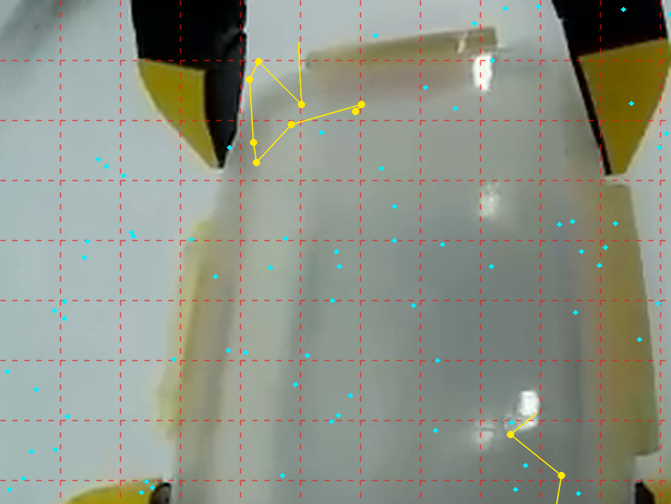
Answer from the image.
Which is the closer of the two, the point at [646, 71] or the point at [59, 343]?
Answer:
the point at [646, 71]
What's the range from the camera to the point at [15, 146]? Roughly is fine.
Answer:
around 38 centimetres
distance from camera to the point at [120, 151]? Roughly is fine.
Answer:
around 30 centimetres
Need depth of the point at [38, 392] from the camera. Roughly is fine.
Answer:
around 25 centimetres
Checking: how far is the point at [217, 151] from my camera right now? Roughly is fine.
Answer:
around 14 centimetres
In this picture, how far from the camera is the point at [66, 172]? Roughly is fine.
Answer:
around 32 centimetres
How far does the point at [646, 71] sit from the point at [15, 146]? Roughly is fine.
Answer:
around 48 centimetres
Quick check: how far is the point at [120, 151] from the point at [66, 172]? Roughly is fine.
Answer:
around 6 centimetres
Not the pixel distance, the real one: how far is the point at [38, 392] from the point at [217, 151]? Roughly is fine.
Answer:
around 21 centimetres
